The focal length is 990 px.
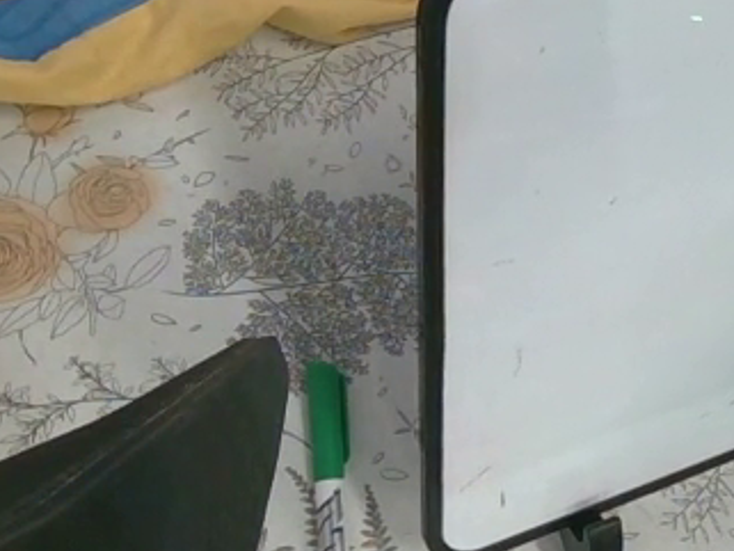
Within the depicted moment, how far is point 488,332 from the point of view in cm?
27.5

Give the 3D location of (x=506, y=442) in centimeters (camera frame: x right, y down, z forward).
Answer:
(4.4, 5.2, 30.4)

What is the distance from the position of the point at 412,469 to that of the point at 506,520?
50 mm

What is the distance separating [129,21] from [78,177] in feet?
0.201

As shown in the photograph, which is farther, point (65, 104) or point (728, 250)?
point (65, 104)

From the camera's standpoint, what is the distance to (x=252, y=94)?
408mm

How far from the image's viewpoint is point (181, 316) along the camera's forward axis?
37.4cm

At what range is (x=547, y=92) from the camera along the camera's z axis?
0.235m

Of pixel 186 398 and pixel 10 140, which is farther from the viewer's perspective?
pixel 10 140

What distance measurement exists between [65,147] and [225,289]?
7.8cm

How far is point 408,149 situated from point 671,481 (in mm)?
170

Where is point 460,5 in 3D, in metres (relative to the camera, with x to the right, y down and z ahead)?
(0.021, -0.059, 0.214)

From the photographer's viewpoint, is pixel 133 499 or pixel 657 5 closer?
pixel 133 499

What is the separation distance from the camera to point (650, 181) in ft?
0.867

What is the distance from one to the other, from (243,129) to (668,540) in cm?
23.2

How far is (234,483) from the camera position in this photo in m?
0.134

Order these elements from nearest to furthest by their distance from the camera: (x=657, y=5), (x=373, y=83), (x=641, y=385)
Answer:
(x=657, y=5) < (x=641, y=385) < (x=373, y=83)

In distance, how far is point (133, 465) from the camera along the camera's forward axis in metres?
0.106

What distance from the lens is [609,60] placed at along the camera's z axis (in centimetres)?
23.6

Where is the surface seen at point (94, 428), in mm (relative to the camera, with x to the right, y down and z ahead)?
(-28, 16, 115)

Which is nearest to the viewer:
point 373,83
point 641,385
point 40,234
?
point 641,385

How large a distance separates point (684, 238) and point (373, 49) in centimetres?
18.9

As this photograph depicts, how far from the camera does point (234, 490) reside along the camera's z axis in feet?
0.441
